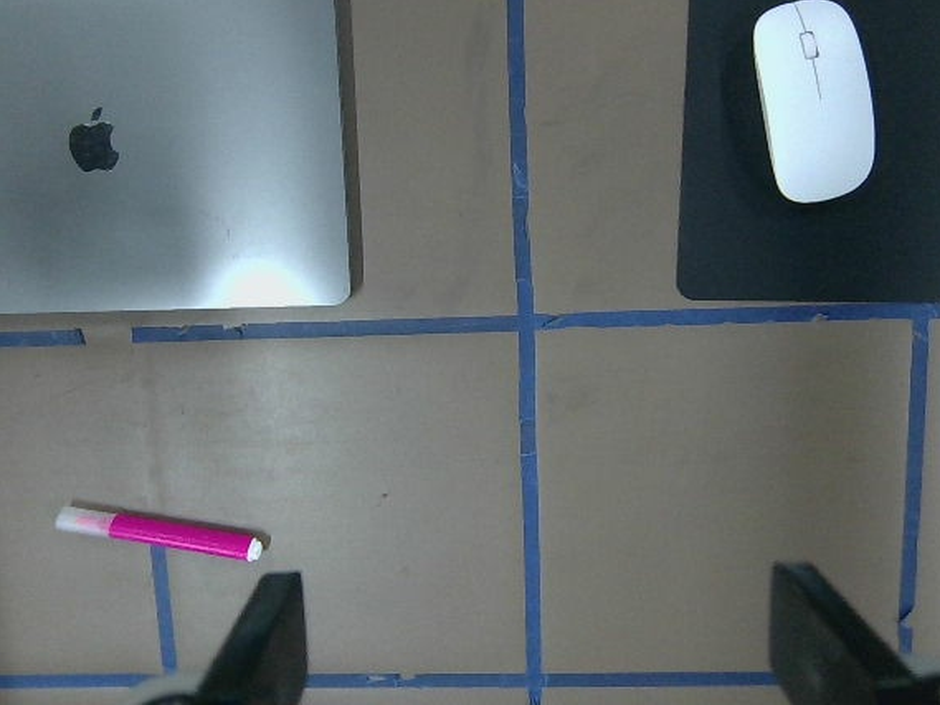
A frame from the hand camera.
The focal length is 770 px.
How much up-down offset separates the notebook from the TCP's approach line in the tool frame? Give it in inches. No need to be exact. -> up: 5
What is the two-direction offset between the gripper axis and the mouse? Give it in inches. No need to be exact. -> right: 7; up: 6
What's the sideways correction so the jaws line up with the notebook? Give it in inches. No need to be exact. -> left: 8
In order to align with the pen, should the arm translate left or right? -> left
